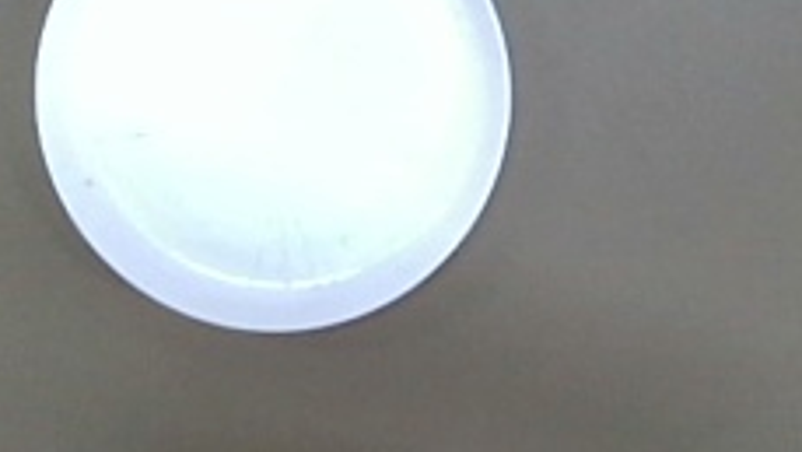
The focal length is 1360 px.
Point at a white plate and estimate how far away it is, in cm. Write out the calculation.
Location: (274, 78)
Edge pixels: (36, 94), (509, 94)
Apparent size = 509 - 36 = 473 px
True size ~ 18.7 cm
Distance = focal length * true size / apparent size = 1360 * 18.7 / 473 = 53.8 cm
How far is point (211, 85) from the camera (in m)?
0.54
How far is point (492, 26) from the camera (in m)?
0.53
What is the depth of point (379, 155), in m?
0.55
